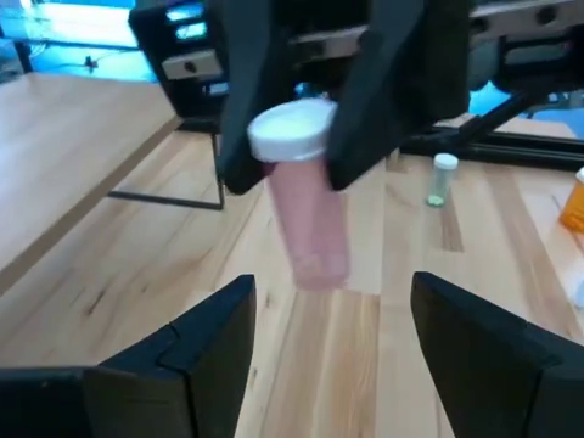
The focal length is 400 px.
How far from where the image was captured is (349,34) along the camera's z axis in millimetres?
149

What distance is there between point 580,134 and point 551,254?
1.038ft

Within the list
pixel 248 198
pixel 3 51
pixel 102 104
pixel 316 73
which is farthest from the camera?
pixel 3 51

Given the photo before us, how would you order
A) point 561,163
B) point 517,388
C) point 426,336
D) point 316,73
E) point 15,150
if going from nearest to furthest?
point 517,388 → point 426,336 → point 316,73 → point 15,150 → point 561,163

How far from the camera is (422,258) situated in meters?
0.41

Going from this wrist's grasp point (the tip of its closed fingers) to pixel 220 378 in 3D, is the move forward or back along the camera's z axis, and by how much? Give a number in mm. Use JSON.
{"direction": "back", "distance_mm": 36}

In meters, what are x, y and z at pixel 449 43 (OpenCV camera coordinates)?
(0.049, -0.055, 0.122)

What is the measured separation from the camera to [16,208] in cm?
22.7

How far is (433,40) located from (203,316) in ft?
0.33

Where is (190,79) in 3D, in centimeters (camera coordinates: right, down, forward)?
(-4.9, -6.7, 18.9)

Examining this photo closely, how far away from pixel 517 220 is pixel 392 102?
43.8cm

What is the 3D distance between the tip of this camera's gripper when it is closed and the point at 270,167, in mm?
39

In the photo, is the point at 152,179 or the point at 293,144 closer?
the point at 293,144

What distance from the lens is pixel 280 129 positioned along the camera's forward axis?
4.26 inches

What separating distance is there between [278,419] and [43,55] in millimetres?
4032

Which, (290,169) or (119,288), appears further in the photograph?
(119,288)

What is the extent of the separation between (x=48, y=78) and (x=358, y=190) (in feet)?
1.22

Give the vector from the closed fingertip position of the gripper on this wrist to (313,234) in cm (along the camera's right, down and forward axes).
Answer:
(-0.5, -1.5, 1.8)

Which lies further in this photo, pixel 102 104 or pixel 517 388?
pixel 102 104

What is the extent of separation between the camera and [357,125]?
0.332 feet

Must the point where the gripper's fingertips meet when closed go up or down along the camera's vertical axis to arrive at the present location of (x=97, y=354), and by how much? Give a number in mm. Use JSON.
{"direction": "down", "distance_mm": 90}

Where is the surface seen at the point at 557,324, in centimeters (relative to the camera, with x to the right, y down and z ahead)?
(24.0, 9.5, 34.8)

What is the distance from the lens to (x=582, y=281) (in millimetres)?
367

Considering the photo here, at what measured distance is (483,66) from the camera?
0.14 metres

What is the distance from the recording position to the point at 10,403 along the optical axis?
0.04 m

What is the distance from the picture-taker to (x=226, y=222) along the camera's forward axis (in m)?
0.46

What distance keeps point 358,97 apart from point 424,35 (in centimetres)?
3.0
